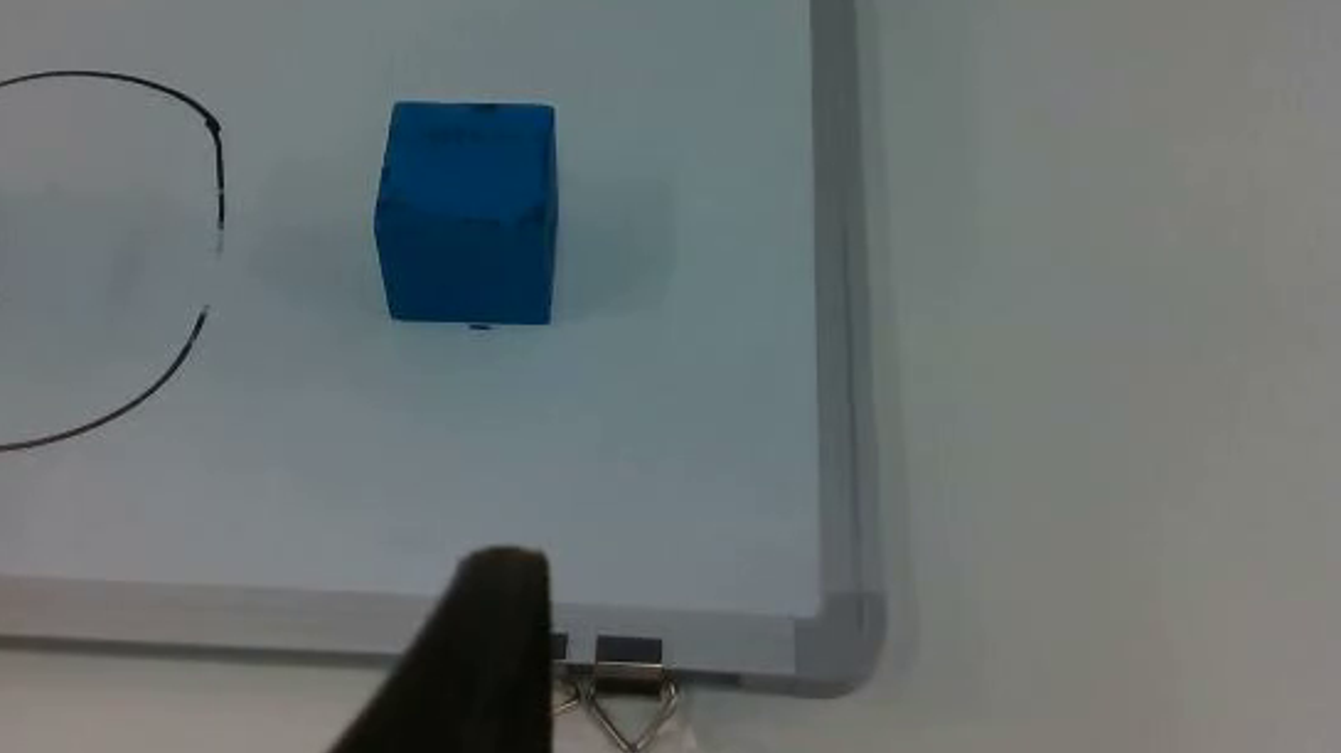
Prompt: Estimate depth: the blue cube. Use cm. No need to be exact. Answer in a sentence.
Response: Relative to the camera, the blue cube sits at a depth of 43cm.

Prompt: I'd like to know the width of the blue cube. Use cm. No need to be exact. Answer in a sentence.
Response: The breadth of the blue cube is about 5cm.

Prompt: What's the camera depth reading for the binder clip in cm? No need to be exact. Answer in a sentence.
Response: The estimated depth of the binder clip from the camera is 39cm.

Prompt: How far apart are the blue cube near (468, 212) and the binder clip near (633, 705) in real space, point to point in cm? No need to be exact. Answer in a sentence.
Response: The 3D distance between the blue cube and the binder clip comes to 14cm.

